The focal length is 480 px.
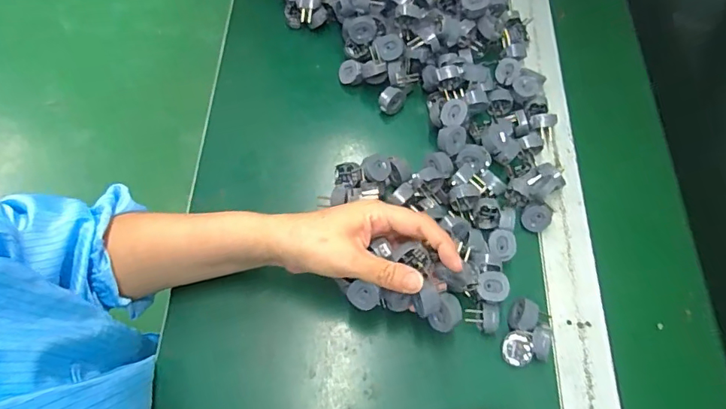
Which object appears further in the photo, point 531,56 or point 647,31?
point 647,31

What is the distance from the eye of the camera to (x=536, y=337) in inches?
16.13

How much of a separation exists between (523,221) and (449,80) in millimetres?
165

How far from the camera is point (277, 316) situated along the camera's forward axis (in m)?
0.426

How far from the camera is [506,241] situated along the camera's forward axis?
0.441 m

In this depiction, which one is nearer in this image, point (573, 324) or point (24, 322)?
point (24, 322)

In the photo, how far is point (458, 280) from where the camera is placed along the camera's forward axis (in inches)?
14.53

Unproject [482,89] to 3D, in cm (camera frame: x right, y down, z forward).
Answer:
(12.6, -12.2, 50.3)

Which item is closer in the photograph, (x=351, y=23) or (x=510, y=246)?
(x=510, y=246)

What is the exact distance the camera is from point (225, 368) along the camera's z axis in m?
0.409

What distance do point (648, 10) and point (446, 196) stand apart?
29.71 inches

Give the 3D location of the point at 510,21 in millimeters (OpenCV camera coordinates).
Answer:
(174, -215, 562)

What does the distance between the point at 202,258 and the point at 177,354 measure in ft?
0.317

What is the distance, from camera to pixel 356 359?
16.39 inches

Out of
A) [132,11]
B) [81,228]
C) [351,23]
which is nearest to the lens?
[81,228]

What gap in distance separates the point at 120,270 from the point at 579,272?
408 millimetres

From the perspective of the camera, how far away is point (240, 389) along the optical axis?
0.403 meters

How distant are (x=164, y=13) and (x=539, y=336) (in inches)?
61.31

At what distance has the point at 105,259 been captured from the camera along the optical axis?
36.9 centimetres

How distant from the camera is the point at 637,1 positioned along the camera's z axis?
92.5cm

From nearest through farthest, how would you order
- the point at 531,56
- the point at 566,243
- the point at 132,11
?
the point at 566,243 < the point at 531,56 < the point at 132,11

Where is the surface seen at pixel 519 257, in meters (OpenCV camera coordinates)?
(0.153, 0.052, 0.467)

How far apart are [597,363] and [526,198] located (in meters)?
0.163
